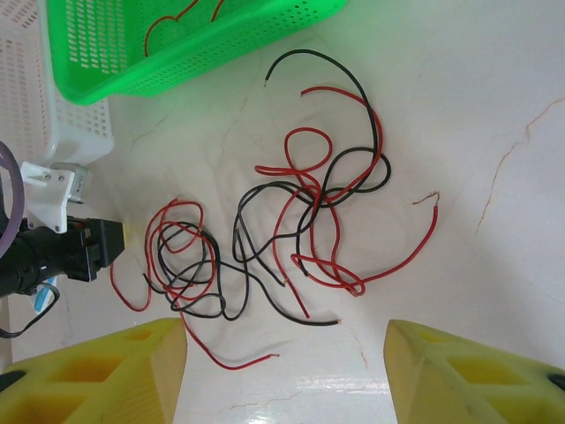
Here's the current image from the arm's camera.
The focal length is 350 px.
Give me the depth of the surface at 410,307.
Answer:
11.5 in.
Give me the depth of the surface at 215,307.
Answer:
15.6 in.
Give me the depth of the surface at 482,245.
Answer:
10.5 in.
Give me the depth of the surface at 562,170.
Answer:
9.6 in.
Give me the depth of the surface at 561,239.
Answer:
9.6 in.
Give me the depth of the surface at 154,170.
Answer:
17.8 in.
